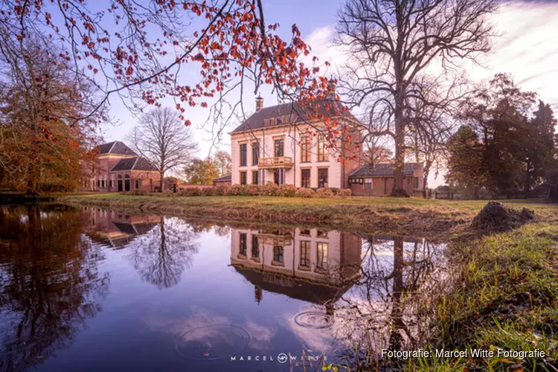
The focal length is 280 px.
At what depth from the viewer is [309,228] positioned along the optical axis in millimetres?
10648

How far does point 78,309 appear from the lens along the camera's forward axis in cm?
382

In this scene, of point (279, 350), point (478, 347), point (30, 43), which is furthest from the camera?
point (30, 43)

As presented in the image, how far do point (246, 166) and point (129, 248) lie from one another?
85.8ft

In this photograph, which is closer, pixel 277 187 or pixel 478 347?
pixel 478 347

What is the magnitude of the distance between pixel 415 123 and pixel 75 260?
11.7 metres

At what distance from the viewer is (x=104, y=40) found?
426 cm

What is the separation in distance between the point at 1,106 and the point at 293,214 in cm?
1227

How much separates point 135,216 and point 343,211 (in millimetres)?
11359

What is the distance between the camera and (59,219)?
45.8 feet

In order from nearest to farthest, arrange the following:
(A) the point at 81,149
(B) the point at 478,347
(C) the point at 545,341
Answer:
(C) the point at 545,341 → (B) the point at 478,347 → (A) the point at 81,149

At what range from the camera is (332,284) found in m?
4.86

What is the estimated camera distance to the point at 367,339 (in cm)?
299

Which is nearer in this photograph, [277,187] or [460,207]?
[460,207]

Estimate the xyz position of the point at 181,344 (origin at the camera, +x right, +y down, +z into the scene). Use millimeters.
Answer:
(-1043, 1707, 3051)

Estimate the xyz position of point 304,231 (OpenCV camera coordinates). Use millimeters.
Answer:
(911, 1624, 10078)

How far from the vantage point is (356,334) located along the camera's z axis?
3.17 meters

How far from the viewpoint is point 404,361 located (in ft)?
8.74

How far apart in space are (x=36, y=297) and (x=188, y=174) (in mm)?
40817

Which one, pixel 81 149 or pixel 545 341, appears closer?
pixel 545 341

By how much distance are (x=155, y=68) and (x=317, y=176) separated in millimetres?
25610

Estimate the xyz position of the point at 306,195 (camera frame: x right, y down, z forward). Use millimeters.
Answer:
(1927, 642, 19609)

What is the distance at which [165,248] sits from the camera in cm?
783
